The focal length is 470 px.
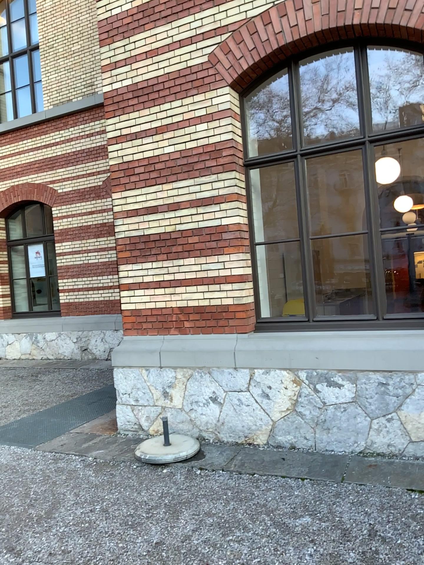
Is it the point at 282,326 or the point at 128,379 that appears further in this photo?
the point at 128,379

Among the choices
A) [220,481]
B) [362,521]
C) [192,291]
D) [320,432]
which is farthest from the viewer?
[192,291]

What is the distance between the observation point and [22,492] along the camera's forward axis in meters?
3.69

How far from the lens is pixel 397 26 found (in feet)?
12.4

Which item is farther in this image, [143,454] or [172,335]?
[172,335]

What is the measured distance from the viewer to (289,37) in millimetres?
4137

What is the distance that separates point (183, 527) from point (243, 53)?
156 inches

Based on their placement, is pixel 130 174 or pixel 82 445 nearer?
pixel 82 445

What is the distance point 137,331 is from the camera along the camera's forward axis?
16.4 ft

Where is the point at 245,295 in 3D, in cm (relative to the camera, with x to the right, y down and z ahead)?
(33, 19, 453)

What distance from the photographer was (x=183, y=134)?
4.65 m

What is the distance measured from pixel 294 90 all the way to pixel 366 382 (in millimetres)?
2735

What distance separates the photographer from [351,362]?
13.0ft

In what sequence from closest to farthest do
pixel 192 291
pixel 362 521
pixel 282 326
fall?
1. pixel 362 521
2. pixel 282 326
3. pixel 192 291

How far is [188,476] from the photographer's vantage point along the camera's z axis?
372cm

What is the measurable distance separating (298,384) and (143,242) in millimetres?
2126

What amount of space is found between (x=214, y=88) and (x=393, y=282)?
2.47 m

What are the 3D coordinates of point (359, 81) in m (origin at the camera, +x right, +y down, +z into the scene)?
(1.33, -1.73, 4.16)

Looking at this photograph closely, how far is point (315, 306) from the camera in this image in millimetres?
4566

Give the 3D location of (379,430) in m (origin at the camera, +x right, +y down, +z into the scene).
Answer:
(1.39, 1.27, 3.84)

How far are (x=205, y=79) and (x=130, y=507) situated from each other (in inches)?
149

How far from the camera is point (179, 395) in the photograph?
4.68 m

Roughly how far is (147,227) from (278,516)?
299 centimetres
